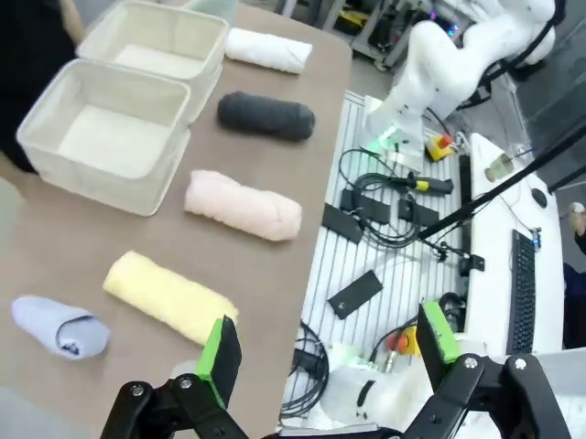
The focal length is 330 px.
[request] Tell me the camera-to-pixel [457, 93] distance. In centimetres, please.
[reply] I'd say 69.9 centimeters.
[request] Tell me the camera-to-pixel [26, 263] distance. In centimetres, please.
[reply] I'd say 47.5 centimeters.
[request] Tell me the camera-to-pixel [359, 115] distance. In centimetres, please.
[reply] I'd say 104.5 centimeters.
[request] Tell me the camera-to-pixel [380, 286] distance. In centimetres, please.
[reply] I'd say 81.9 centimeters.
